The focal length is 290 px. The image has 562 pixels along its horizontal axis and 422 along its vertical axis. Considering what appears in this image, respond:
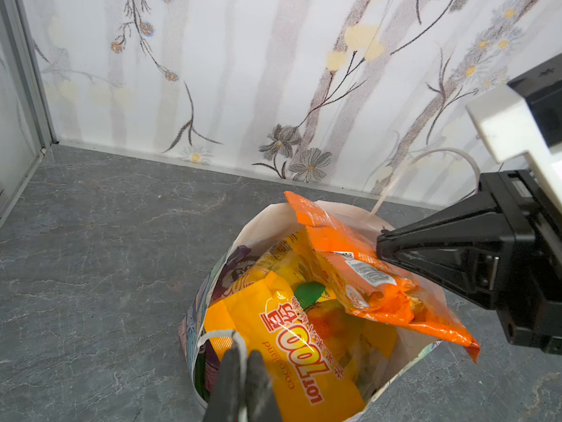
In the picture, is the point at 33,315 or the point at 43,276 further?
the point at 43,276

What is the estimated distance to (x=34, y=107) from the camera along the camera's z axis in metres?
0.475

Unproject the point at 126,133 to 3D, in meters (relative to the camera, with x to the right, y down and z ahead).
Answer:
(-0.336, -0.156, 0.575)

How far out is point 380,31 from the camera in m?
0.539

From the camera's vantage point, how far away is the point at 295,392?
232 millimetres

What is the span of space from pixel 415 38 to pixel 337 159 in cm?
28.0

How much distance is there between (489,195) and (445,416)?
0.449 m

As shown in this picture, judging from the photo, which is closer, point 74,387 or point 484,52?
point 74,387

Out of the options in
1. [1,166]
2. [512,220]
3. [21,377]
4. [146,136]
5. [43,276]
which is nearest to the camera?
[512,220]

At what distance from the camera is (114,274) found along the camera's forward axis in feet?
1.374

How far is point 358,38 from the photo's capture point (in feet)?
1.774

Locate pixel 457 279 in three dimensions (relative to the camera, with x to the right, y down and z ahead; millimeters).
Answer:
(115, 42, 213)

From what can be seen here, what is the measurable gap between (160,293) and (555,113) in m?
0.451

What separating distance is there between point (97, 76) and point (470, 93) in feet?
2.464

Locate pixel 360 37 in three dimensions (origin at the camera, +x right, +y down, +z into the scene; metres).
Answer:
(0.141, -0.299, 0.540)

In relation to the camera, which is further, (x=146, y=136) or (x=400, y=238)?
(x=146, y=136)

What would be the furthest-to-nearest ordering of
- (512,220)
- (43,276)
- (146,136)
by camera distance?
(146,136) → (43,276) → (512,220)

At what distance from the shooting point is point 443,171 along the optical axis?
2.658ft

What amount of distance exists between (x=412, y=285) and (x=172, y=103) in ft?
1.711

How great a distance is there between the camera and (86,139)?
565 millimetres

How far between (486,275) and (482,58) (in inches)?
22.44

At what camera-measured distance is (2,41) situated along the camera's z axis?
15.41 inches

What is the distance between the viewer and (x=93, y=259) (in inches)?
16.46
